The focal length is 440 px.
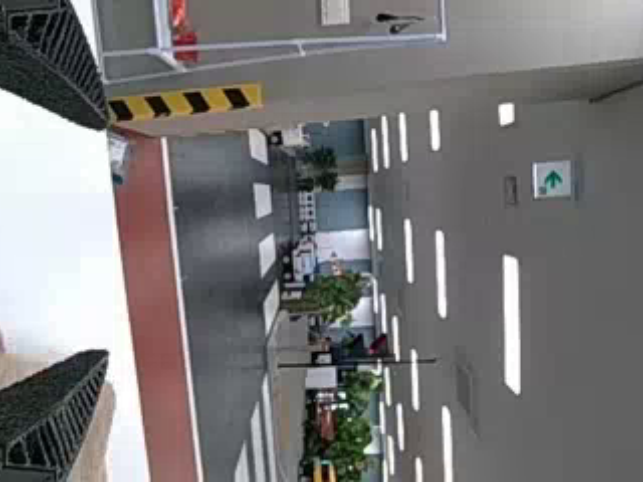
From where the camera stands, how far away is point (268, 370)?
675.7 centimetres

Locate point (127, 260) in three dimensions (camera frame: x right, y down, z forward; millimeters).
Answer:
(-1035, 101, 2234)

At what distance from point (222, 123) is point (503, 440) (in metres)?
4.162

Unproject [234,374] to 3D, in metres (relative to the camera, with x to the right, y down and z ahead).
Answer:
(-0.938, 1.423, 4.573)

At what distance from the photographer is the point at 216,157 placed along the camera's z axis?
4425mm

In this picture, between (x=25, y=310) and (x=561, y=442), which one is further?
(x=561, y=442)

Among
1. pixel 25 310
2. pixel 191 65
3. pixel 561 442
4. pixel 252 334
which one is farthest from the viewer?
pixel 252 334

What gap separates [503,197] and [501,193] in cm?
5.2

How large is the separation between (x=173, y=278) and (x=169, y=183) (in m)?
0.665

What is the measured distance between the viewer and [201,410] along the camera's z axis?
3.374 m

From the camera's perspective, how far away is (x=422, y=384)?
27.450 feet

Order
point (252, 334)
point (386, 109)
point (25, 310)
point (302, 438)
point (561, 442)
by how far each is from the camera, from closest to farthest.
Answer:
point (25, 310) < point (386, 109) < point (561, 442) < point (252, 334) < point (302, 438)

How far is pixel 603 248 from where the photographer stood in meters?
2.747

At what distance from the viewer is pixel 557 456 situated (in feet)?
11.371

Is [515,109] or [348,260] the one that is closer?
[515,109]

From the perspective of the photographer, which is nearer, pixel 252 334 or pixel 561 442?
pixel 561 442

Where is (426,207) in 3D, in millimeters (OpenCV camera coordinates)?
(1663, -534, 7145)

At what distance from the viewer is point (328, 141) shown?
39.455ft

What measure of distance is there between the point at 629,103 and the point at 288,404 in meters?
7.308

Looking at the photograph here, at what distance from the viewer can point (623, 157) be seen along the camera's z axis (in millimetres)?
2522

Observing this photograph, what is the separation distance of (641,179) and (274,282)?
6521 mm

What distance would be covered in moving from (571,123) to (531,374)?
6.833 ft

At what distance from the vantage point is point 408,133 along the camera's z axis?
809.1cm
